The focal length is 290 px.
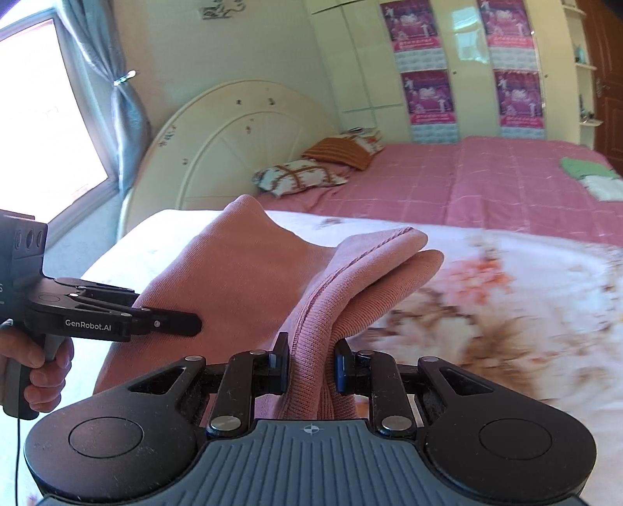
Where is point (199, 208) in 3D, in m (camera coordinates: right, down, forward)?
(-0.476, -0.260, 1.148)

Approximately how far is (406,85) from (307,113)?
82.4 centimetres

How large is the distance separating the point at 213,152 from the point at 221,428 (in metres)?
1.315

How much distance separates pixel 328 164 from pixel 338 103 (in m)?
0.982

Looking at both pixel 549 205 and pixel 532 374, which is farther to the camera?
pixel 549 205

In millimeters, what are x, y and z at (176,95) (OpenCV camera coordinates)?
(-596, -766, 1006)

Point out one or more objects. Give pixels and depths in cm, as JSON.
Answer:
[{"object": "flowered white blanket", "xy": [505, 304], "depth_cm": 24.7}, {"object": "headboard", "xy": [233, 147], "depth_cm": 126.3}]

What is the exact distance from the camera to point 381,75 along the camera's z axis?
1.820 m

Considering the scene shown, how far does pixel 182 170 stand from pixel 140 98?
0.376m

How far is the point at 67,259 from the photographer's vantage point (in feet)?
2.486

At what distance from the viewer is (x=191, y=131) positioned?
105.6 cm

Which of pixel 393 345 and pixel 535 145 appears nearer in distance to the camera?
pixel 393 345

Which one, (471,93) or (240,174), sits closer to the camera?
(240,174)

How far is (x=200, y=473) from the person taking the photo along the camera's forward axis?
4.2 centimetres

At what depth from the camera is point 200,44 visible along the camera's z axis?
1.032 m

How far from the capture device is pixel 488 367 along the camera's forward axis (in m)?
0.209

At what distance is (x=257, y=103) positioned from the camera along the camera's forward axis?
134.6cm

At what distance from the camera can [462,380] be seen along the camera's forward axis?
0.074 meters
